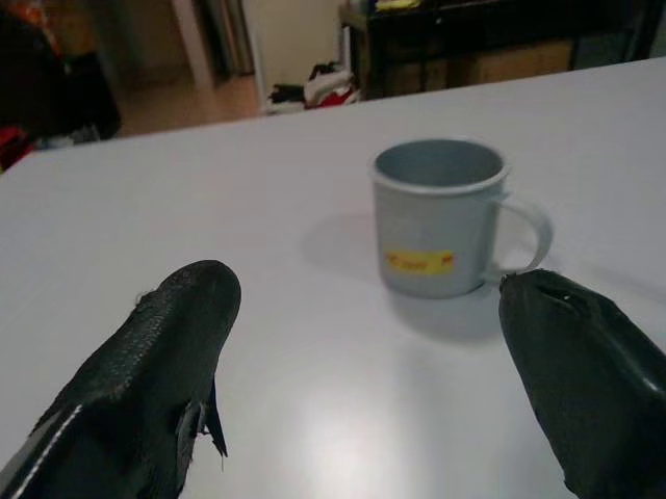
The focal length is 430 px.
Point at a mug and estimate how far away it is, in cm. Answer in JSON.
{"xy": [443, 219], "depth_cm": 23.5}
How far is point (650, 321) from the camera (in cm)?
24.3
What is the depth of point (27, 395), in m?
0.249
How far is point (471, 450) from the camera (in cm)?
19.2
